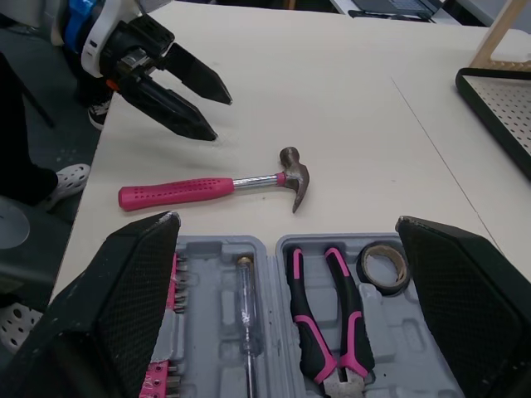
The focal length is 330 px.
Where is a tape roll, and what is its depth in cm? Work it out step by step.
Position in the image: (386, 249)
Edges: (362, 252), (408, 281)
Size in the image = √((408 - 362)² + (281 - 252)²) = 54 px
True size ≈ 4.2 cm
Distance from the camera = focal length × true size / size in the image = 330 × 4.2 / 54 = 25.7 cm
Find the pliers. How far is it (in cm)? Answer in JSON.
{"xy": [345, 383], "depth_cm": 20.3}
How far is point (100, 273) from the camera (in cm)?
6.4
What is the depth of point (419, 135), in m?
0.404
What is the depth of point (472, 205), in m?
0.338
